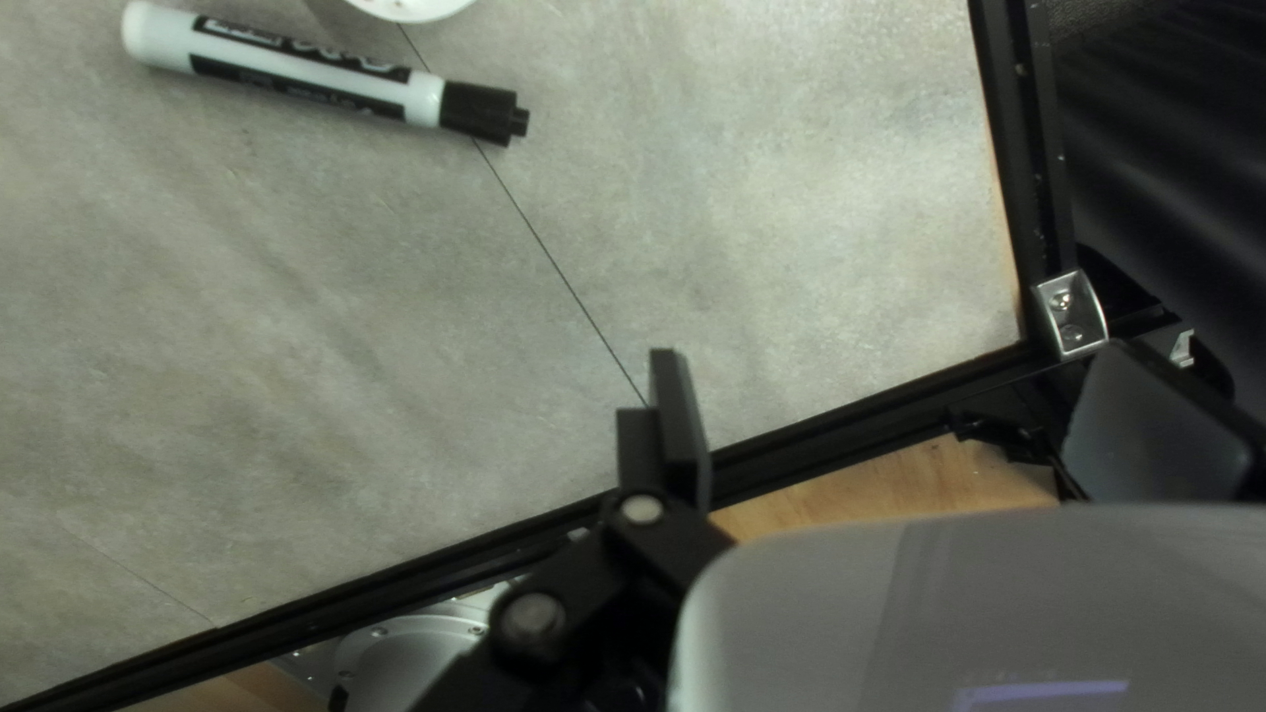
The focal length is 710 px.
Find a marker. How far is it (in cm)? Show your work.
Position in the image: (303, 65)
Edge pixels: (317, 102), (330, 50)
Span in the image = √((330 - 317)² + (102 - 50)²) = 54 px
True span ≈ 1.5 cm
Distance from the camera = focal length × true span / span in the image = 710 × 1.5 / 54 = 19.7 cm
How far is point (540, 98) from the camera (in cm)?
23.2
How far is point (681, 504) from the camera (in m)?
0.107
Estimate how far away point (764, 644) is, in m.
0.070
